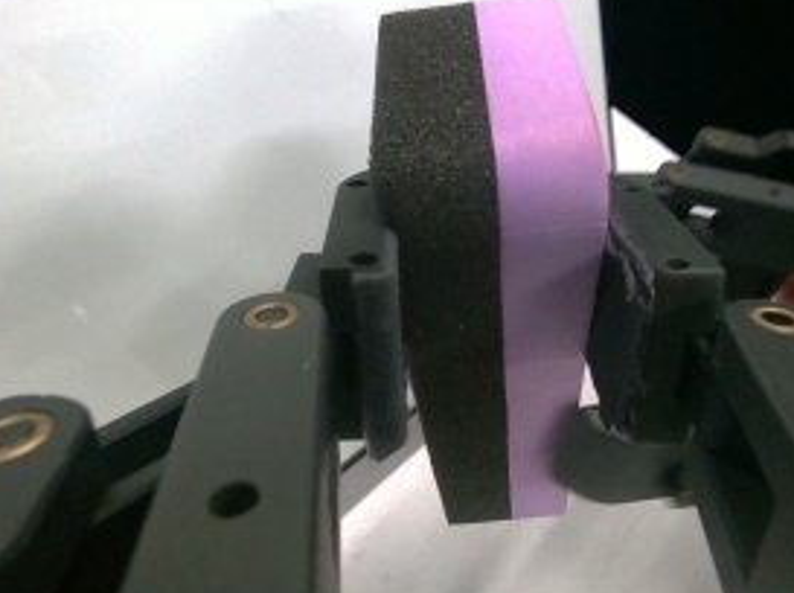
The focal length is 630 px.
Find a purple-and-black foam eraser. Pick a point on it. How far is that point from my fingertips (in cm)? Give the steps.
Where the fingertips would meet: pixel (476, 254), depth ≈ 10.8 cm
Purple-and-black foam eraser: pixel (487, 152), depth ≈ 9.1 cm
Ahead = object depth - fingertip depth = 9.1 - 10.8 = -1.7 cm
Right of the fingertips ≈ 0.1 cm
Down from the fingertips ≈ -1.4 cm
Total distance = sqrt(ahead^2 + right^2 + down^2) = sqrt((-1.7)^2 + 0.1^2 + (-1.4)^2) = 2.2 cm
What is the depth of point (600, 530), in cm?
24.5
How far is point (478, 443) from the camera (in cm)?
12.3
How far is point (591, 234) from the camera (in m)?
0.10
